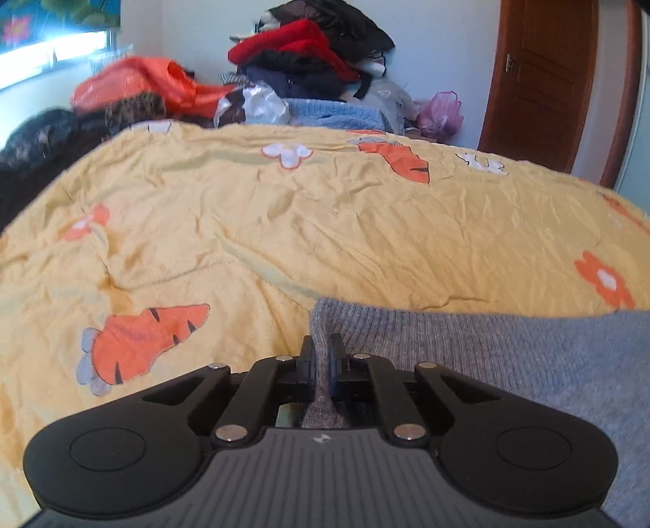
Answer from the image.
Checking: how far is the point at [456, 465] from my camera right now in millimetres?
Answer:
46
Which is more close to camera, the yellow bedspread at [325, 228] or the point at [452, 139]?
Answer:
yellow bedspread at [325, 228]
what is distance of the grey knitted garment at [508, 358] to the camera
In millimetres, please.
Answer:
140
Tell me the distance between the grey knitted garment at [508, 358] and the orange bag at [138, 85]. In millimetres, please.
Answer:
850
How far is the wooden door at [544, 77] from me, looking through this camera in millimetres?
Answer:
1417
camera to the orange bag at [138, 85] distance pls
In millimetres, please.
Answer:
546
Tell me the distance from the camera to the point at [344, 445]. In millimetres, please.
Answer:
56
